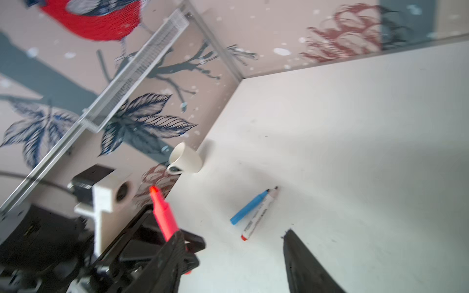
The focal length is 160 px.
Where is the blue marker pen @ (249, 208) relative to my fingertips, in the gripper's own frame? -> Right by 1.4 inches, down by 8.2 inches, forward by 8.7 inches
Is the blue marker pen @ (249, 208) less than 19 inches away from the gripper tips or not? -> Yep
